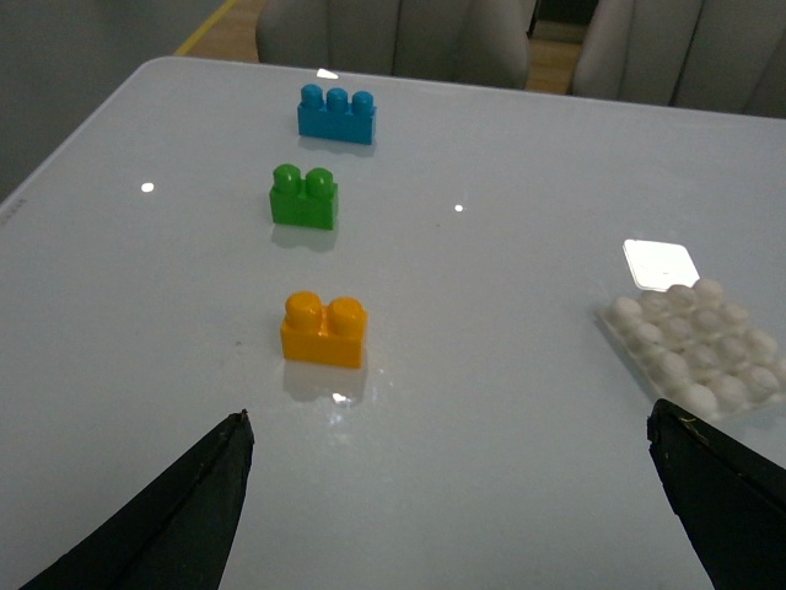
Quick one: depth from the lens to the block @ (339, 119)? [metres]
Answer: 0.621 m
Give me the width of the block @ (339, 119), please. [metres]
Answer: 0.063 m
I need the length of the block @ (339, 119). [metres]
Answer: 0.099 m
